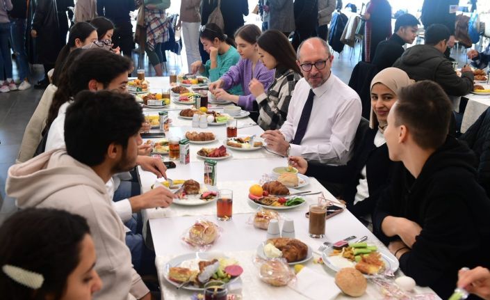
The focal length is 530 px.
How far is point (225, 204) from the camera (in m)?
2.211
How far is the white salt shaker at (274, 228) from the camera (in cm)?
202.1
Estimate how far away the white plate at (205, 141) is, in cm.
329.7
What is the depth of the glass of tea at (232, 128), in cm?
340.0
